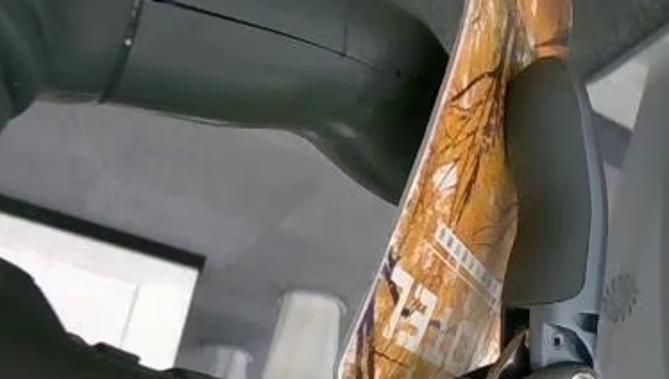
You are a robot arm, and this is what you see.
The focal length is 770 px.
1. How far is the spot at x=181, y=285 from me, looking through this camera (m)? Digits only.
2.75
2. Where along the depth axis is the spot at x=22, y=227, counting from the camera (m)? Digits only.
2.61
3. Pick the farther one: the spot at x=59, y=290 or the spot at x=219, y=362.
spot at x=219, y=362
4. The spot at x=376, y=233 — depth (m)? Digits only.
2.41
